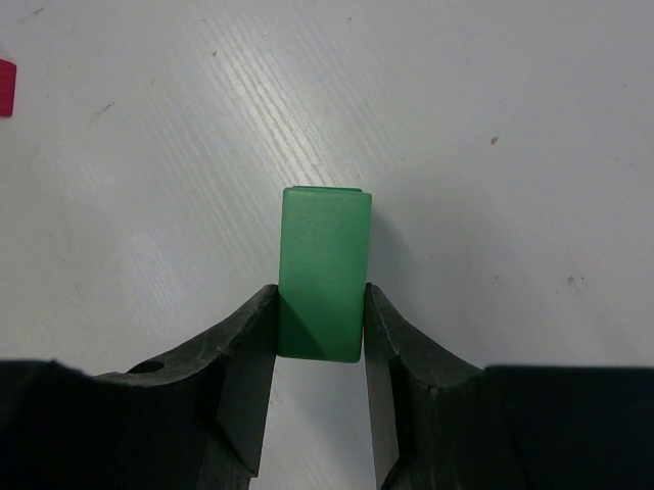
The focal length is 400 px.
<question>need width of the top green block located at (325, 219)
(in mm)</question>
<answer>29</answer>
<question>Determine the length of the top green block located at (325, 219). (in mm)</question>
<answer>59</answer>
